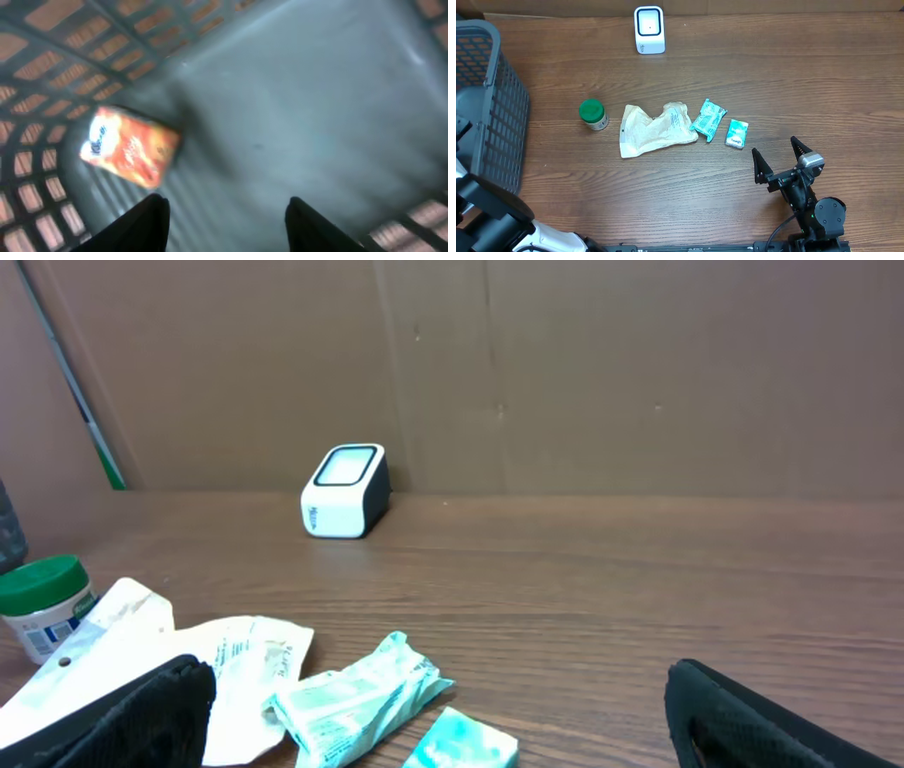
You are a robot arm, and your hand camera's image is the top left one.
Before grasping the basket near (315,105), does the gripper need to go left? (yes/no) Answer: No
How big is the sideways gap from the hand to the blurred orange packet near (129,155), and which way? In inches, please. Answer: Best guess: 3.2 inches to the left.
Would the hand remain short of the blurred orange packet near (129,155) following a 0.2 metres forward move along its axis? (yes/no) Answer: No
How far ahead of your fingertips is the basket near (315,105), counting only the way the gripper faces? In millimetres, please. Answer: 131 millimetres ahead.
